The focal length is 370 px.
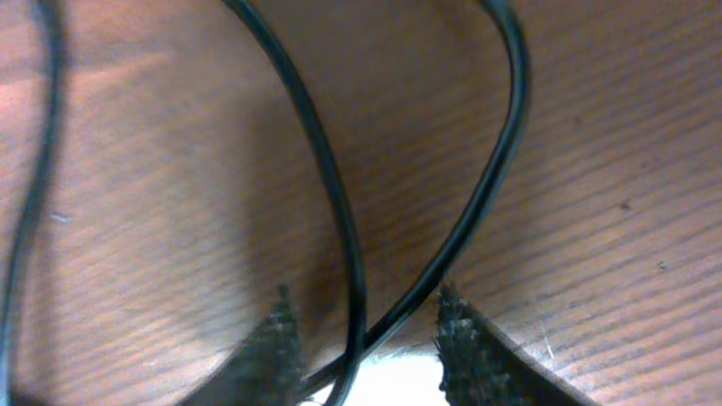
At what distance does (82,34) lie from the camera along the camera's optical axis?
10.4 cm

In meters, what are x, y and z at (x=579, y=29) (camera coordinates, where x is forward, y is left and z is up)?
(0.096, -0.059, 0.045)

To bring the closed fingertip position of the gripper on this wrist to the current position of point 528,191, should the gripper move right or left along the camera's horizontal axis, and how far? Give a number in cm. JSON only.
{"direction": "right", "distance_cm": 4.7}

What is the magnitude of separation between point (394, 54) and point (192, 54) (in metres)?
0.06

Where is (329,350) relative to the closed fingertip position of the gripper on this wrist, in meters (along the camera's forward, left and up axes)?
(0.011, 0.008, -0.008)

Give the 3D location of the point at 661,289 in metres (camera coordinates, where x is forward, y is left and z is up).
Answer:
(0.100, -0.084, -0.024)

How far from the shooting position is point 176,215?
10.6 centimetres

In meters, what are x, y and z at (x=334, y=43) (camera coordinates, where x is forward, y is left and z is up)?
(0.100, 0.006, 0.043)

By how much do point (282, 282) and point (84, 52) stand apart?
8.7cm

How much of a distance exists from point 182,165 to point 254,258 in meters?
0.03

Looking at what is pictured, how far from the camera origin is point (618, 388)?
102mm

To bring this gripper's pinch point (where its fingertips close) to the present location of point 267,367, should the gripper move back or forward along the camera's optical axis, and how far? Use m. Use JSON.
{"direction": "back", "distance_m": 0.021}

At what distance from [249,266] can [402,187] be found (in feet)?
0.16

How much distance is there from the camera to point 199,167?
0.343ft

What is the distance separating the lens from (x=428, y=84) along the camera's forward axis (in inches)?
3.90

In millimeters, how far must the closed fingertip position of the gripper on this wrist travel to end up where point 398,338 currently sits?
16

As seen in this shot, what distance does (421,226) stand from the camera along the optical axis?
0.10m

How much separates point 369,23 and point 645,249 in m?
0.10

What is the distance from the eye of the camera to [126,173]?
0.348 feet

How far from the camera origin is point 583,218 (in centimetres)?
9.9

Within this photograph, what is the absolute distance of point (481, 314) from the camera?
103 millimetres

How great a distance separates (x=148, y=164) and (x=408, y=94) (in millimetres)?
77
